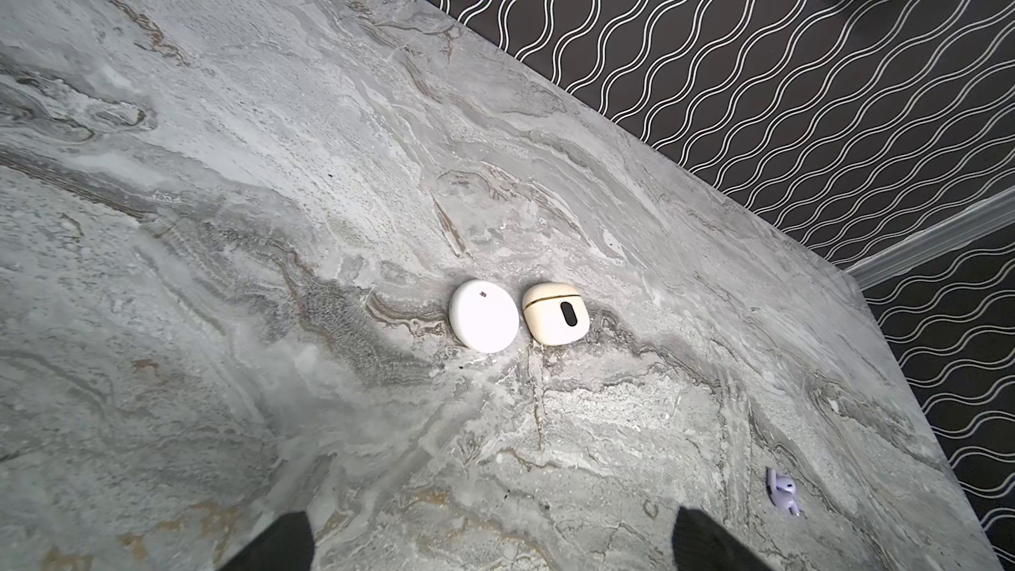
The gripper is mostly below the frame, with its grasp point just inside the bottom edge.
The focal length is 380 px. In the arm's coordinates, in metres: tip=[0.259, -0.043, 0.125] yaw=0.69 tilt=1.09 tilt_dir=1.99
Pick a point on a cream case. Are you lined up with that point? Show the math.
Cream case: at (555, 313)
Spot straight below the gripper: (382, 554)
Error right in the picture: about 0.098 m
Error up in the picture: about 0.142 m
Picture right, in the arm's axes = (cos(yaw), sin(yaw)) = (cos(0.69), sin(0.69)) = (0.771, 0.637)
Picture up, in the arm's axes = (-sin(yaw), cos(yaw)) = (-0.637, 0.771)
Move = error right * picture right + error up * picture up = 0.098 * (0.771, 0.637) + 0.142 * (-0.637, 0.771) = (-0.015, 0.172) m
Goal = tip + move = (0.259, -0.043) + (-0.015, 0.172) = (0.244, 0.129) m
Distance to move = sqrt((-0.015)^2 + 0.172^2) = 0.173 m
Lined up (within 0.02 m)? 0.173 >= 0.02, so no
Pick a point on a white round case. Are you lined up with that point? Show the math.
White round case: at (483, 316)
Spot straight below the gripper: (382, 554)
Error right in the picture: about 0.042 m
Error up in the picture: about 0.126 m
Picture right, in the arm's axes = (cos(yaw), sin(yaw)) = (cos(0.69), sin(0.69)) = (0.771, 0.637)
Picture up, in the arm's axes = (-sin(yaw), cos(yaw)) = (-0.637, 0.771)
Move = error right * picture right + error up * picture up = 0.042 * (0.771, 0.637) + 0.126 * (-0.637, 0.771) = (-0.048, 0.124) m
Goal = tip + move = (0.259, -0.043) + (-0.048, 0.124) = (0.211, 0.081) m
Distance to move = sqrt((-0.048)^2 + 0.124^2) = 0.133 m
Lined up (within 0.02 m)? 0.133 >= 0.02, so no
